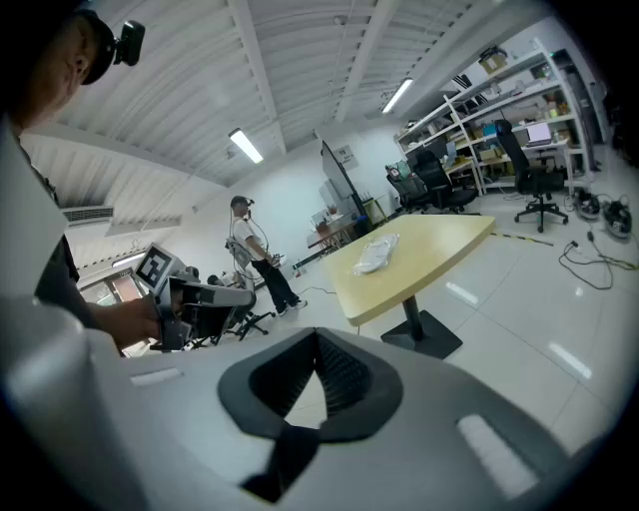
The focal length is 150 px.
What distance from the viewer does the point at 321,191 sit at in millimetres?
3240

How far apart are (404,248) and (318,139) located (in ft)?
12.691

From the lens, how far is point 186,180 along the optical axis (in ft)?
6.266

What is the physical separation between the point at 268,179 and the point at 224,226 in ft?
5.227

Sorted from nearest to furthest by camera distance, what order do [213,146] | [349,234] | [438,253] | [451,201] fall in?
1. [438,253]
2. [451,201]
3. [213,146]
4. [349,234]

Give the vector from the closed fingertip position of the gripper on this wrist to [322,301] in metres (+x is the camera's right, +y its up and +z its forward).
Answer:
(0.059, -0.572, 1.818)

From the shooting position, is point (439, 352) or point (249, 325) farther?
point (249, 325)

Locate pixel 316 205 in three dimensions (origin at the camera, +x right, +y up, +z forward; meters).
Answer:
(-0.070, 1.163, 3.447)

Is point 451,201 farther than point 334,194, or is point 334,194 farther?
point 334,194

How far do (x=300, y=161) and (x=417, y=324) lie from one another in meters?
3.772

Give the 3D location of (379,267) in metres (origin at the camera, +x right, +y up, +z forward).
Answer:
(0.203, -0.045, 0.480)

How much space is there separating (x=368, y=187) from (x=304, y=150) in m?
1.799

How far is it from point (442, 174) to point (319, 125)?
113.74 inches

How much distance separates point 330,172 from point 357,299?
2154 mm

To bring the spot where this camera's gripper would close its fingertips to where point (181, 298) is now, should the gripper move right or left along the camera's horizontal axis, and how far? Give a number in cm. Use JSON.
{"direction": "left", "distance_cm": 20.1}

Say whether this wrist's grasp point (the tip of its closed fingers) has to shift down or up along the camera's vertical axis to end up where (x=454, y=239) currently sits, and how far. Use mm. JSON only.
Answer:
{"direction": "up", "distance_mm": 101}

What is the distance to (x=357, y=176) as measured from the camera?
3.263m

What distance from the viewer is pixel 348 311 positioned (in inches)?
14.62

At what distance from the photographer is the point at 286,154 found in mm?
3187

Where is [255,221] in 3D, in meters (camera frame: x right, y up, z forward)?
(-1.531, 0.800, 3.411)

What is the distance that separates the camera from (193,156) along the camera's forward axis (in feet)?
5.657

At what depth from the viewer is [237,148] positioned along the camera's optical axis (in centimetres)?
224.4

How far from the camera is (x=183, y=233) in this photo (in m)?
3.315

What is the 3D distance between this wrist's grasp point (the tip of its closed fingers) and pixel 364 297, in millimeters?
318

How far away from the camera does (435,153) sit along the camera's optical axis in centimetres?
203.3

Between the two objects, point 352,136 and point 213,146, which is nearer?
point 213,146

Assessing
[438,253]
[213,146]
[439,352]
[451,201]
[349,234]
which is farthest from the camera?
[349,234]
